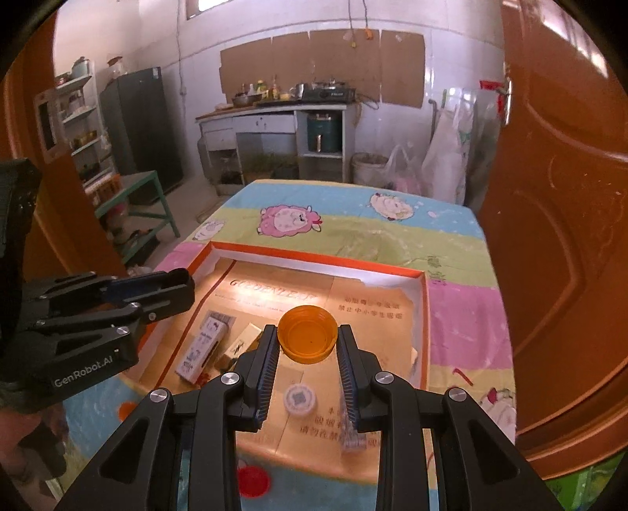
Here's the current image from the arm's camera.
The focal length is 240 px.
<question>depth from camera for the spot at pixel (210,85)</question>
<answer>175.9 cm</answer>
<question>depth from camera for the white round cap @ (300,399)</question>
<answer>19.0 cm</answer>
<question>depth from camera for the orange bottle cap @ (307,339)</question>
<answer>11.9 cm</answer>
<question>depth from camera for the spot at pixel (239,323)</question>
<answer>26.3 cm</answer>
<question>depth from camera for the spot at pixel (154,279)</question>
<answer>15.7 cm</answer>
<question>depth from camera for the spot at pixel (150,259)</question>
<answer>140.0 cm</answer>
